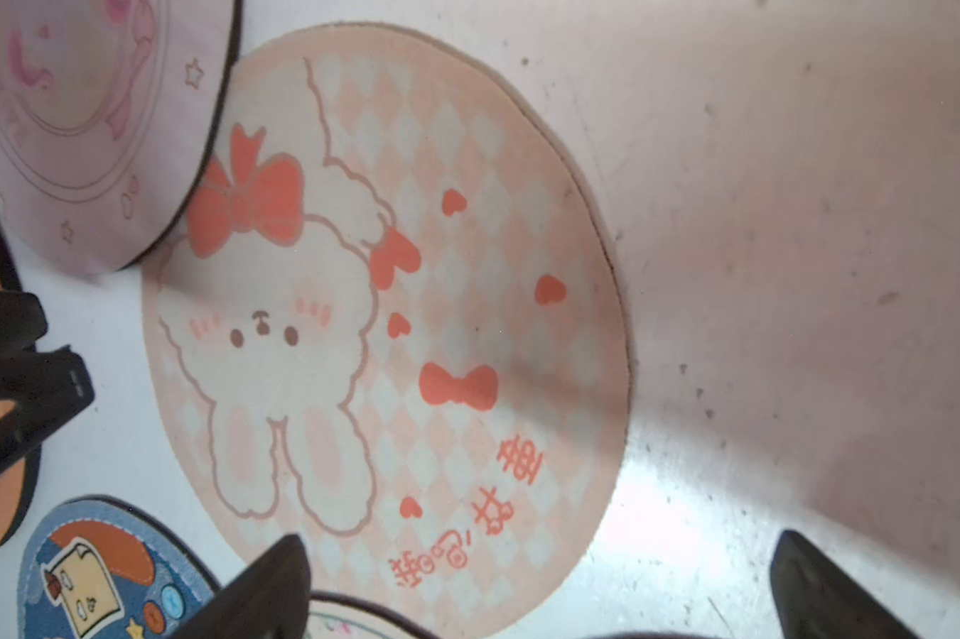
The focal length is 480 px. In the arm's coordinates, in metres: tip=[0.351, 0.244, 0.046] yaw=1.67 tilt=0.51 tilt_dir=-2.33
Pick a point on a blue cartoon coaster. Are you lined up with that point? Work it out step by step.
Blue cartoon coaster: pixel (109, 583)
Spot straight below the gripper: (595, 481)
Error right in the picture ≈ -0.219 m
Error up in the picture ≈ -0.083 m
Picture right, in the arm's axes = (cos(yaw), sin(yaw)) = (cos(1.67), sin(1.67)) = (-0.099, 0.995)
Picture up, in the arm's axes = (-sin(yaw), cos(yaw)) = (-0.995, -0.099)
Move = error right · picture right + error up · picture up = -0.219 · (-0.099, 0.995) + (-0.083) · (-0.995, -0.099) = (0.104, -0.210) m
New position = tip + move = (0.351, 0.244) + (0.104, -0.210) = (0.455, 0.034) m
Distance to move = √(0.104² + (-0.210)²) = 0.234 m
Lined up (within 0.02 m)? 0.234 ≥ 0.02, so no
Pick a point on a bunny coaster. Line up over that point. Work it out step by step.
Bunny coaster: pixel (384, 317)
Spot straight below the gripper: (595, 481)
Error right in the picture ≈ -0.067 m
Error up in the picture ≈ 0.037 m
Picture right, in the arm's axes = (cos(yaw), sin(yaw)) = (cos(1.67), sin(1.67)) = (-0.099, 0.995)
Picture up, in the arm's axes = (-sin(yaw), cos(yaw)) = (-0.995, -0.099)
Move = error right · picture right + error up · picture up = -0.067 · (-0.099, 0.995) + 0.037 · (-0.995, -0.099) = (-0.030, -0.070) m
New position = tip + move = (0.351, 0.244) + (-0.030, -0.070) = (0.321, 0.174) m
Distance to move = √((-0.030)² + (-0.070)²) = 0.076 m
Lined up already (within 0.02 m)? 0.076 ≥ 0.02, so no
